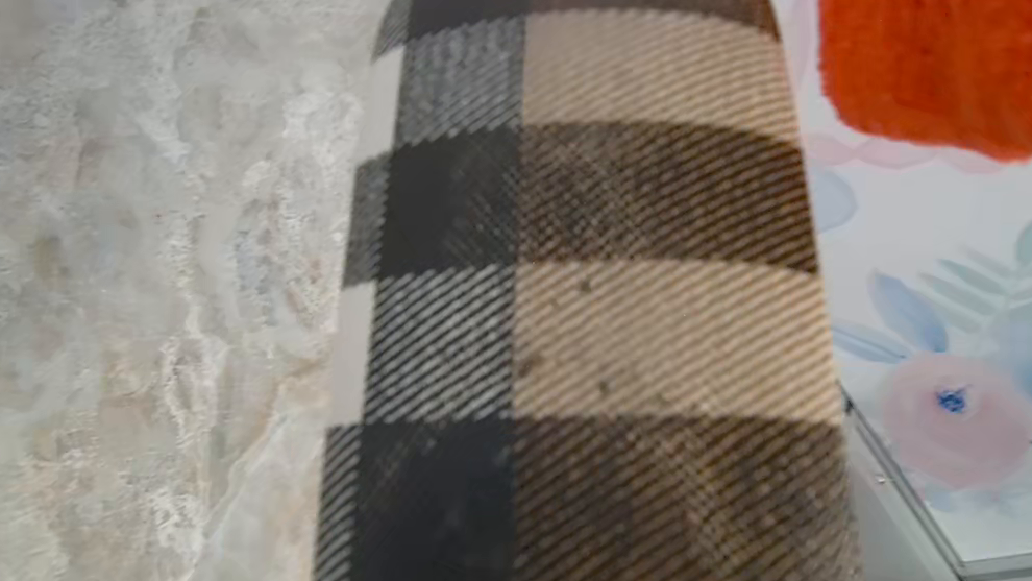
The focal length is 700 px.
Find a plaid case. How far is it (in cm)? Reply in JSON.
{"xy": [512, 377], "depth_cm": 7.8}
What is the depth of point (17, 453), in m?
0.229
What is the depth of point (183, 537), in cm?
25.3
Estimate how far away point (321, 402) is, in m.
0.305
